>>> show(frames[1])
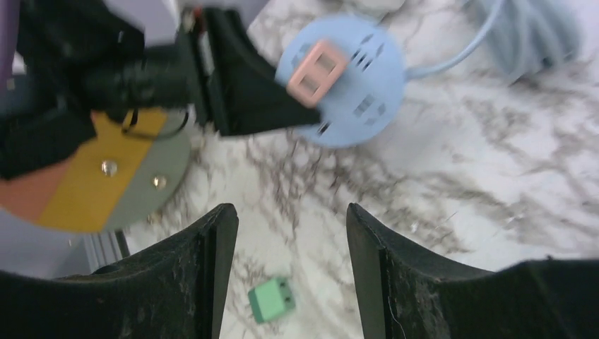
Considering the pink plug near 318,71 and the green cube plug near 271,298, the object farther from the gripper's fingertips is the green cube plug.
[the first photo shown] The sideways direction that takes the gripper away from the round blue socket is left.
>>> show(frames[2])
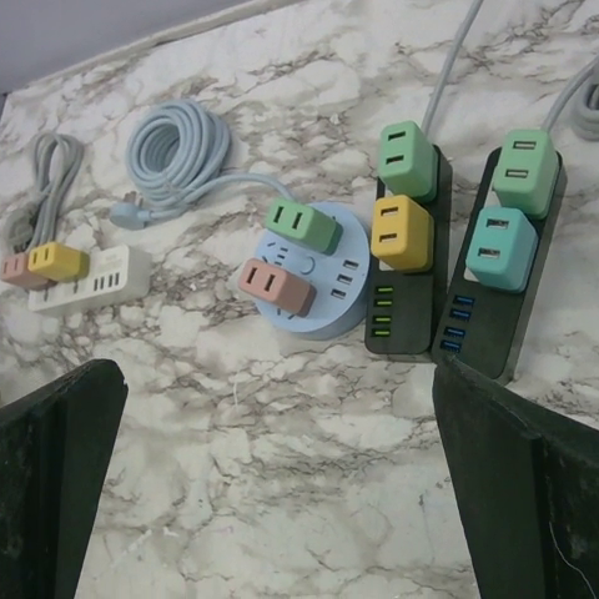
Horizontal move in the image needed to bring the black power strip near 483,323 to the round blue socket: left.
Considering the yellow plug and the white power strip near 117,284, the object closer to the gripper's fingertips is the yellow plug.
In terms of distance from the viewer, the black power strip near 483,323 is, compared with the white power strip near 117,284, closer.
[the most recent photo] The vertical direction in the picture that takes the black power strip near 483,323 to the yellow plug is up.
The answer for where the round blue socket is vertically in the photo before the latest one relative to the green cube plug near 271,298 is up.
